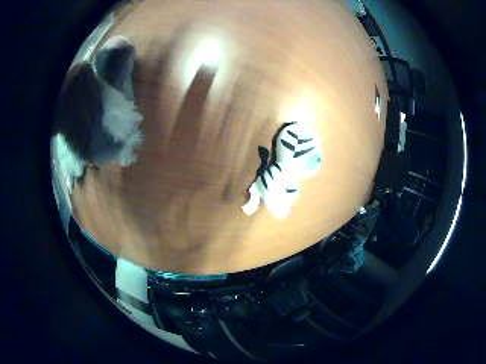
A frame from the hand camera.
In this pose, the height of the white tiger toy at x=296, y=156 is 5.0 cm.
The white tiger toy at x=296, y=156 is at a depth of 11.0 cm.
